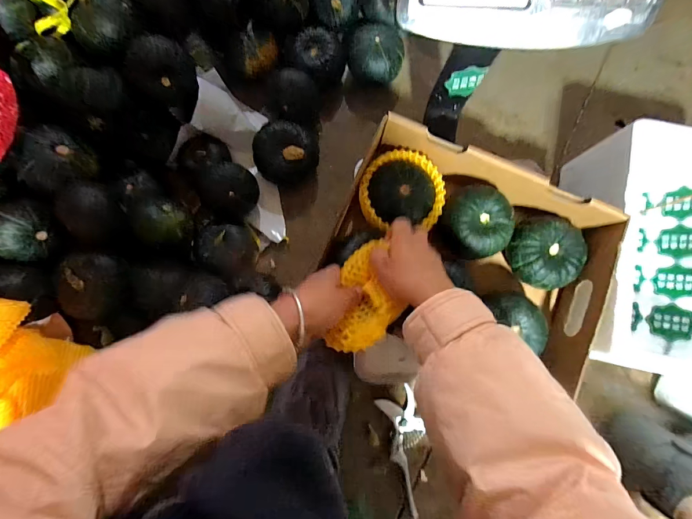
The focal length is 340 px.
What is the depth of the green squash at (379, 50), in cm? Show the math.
Endpoints: (375, 22), (375, 85)
Real size ≈ 11.1 cm
Size in the image = 85 - 22 = 63 px
Distance from the camera = focal length × real size / size in the image = 340 × 11.1 / 63 = 59.9 cm
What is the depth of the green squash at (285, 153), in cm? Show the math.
Endpoints: (252, 153), (319, 153)
Real size ≈ 11.2 cm
Size in the image = 319 - 252 = 67 px
Distance from the camera = focal length × real size / size in the image = 340 × 11.2 / 67 = 56.8 cm
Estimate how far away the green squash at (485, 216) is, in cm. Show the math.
Endpoints: (479, 184), (479, 259)
Real size ≈ 10.3 cm
Size in the image = 259 - 184 = 75 px
Distance from the camera = focal length × real size / size in the image = 340 × 10.3 / 75 = 46.7 cm
